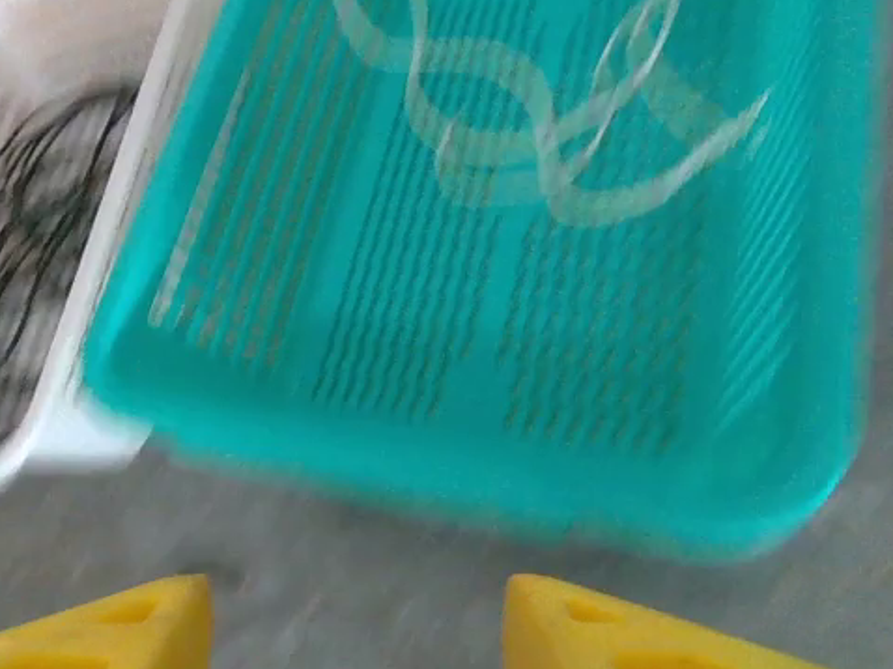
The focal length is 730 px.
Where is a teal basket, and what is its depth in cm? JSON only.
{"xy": [331, 314], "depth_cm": 37.8}
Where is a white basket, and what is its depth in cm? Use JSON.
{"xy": [98, 4], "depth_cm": 48.6}
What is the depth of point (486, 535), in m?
0.304
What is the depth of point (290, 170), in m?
0.374
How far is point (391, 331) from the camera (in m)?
0.359
